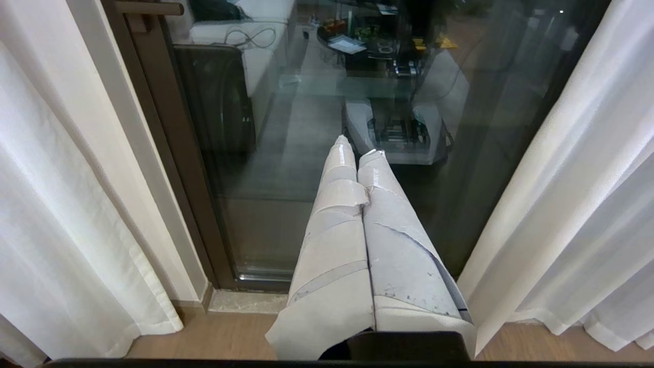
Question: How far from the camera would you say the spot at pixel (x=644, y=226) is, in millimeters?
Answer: 801 millimeters

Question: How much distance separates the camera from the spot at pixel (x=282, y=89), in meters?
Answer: 0.733 meters

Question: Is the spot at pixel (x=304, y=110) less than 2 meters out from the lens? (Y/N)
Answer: Y

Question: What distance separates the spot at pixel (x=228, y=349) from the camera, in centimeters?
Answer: 119.0 centimeters

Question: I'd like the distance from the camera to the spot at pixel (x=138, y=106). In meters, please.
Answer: 0.754 meters

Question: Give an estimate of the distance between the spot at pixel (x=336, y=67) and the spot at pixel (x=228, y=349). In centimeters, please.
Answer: 104.6 centimeters

